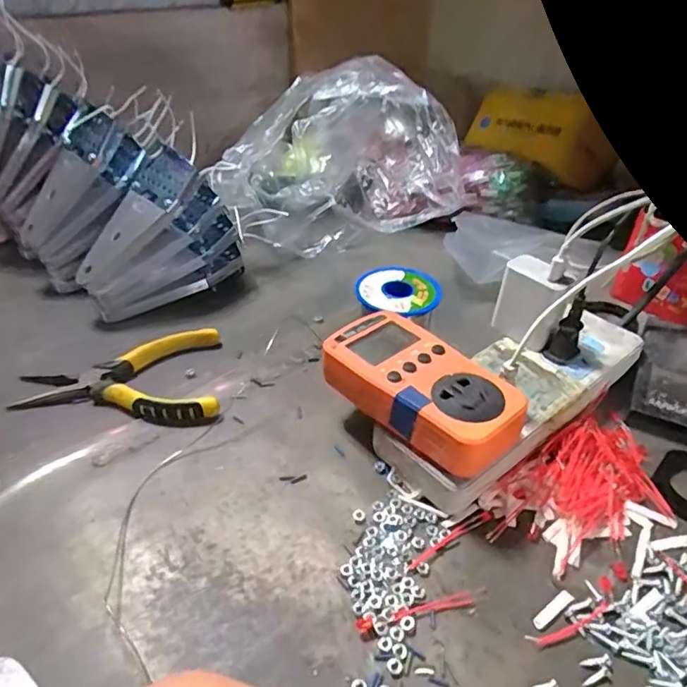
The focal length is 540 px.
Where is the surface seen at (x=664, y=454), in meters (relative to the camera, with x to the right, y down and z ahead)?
(0.218, 0.075, 0.370)

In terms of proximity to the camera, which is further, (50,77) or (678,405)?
(50,77)

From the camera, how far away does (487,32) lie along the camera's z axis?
2.429 ft

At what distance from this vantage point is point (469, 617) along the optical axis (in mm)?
282

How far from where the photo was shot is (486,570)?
30.3cm

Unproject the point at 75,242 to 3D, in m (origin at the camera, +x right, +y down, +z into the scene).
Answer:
(-0.246, -0.092, 0.499)

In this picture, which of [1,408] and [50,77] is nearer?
[1,408]

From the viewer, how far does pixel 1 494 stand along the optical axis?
0.331 meters

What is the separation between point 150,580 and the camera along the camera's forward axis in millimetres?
294

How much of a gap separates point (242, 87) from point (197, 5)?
0.332 feet

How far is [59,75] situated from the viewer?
499mm

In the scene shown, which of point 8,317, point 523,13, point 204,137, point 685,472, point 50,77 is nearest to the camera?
point 685,472

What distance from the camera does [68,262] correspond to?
50.0 centimetres

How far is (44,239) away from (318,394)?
0.308 metres

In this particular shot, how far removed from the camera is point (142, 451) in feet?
1.204

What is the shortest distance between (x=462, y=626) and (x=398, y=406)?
11.9cm

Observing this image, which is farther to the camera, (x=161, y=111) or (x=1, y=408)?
(x=161, y=111)

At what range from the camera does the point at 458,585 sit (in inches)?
11.68

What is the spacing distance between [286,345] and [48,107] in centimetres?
32.7

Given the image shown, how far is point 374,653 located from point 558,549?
0.122 meters

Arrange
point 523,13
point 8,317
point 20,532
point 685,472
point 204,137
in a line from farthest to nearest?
point 523,13 → point 204,137 → point 8,317 → point 685,472 → point 20,532

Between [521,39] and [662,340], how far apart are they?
474 millimetres

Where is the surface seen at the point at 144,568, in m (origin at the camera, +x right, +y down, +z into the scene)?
(-0.109, 0.123, 0.298)
